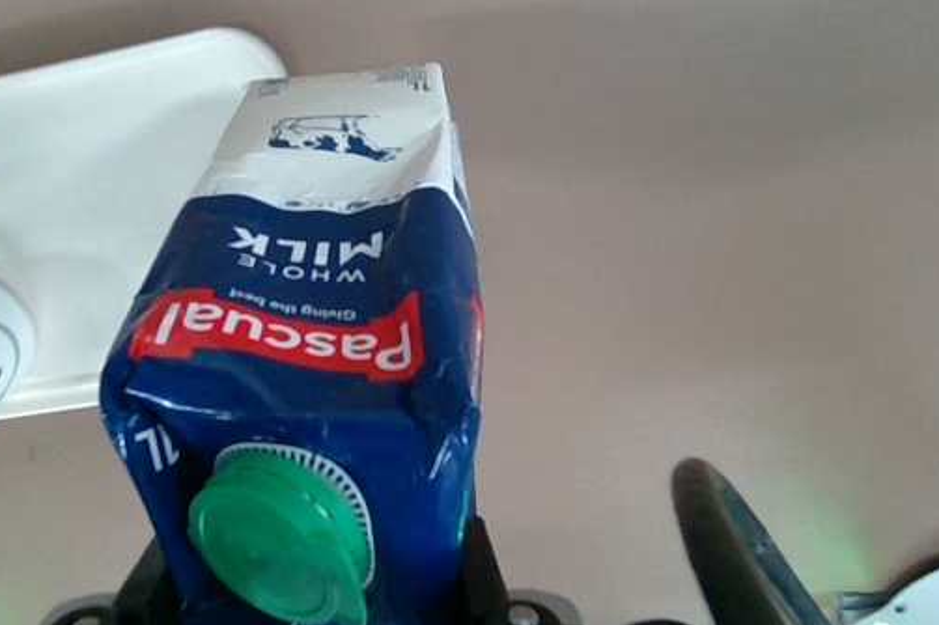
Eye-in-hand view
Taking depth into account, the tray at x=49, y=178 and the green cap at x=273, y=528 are 0.37 metres apart.
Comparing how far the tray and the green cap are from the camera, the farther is the tray.
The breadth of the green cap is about 0.03 metres.
